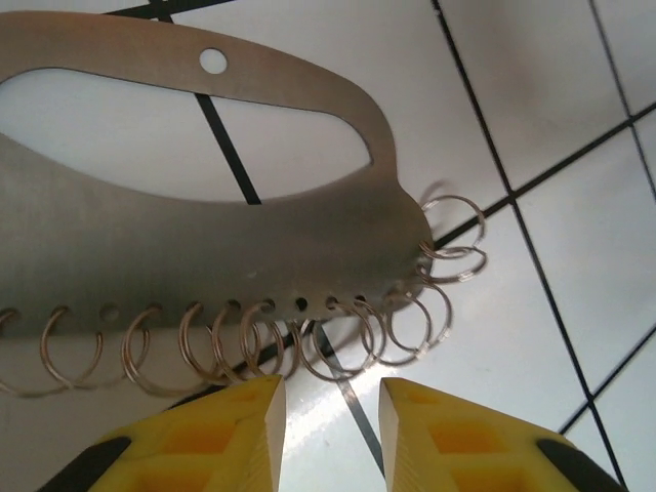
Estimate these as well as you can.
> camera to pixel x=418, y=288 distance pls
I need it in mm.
Close to 144 mm.
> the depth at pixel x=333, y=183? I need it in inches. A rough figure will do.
Close to 5 in.
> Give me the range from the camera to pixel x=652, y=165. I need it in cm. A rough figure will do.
It's about 21 cm away.
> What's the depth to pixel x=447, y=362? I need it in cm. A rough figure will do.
Approximately 15 cm.
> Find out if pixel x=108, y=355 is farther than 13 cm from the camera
no
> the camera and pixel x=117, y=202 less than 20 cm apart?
yes
